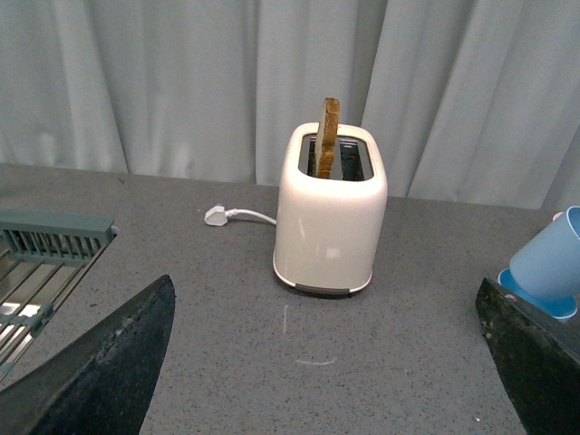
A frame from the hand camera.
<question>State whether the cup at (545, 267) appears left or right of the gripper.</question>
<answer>right</answer>
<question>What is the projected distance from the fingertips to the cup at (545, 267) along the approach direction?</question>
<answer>0.238 meters</answer>
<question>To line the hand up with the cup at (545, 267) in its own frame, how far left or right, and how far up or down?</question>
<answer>right by 0.272 meters / down by 0.174 meters</answer>
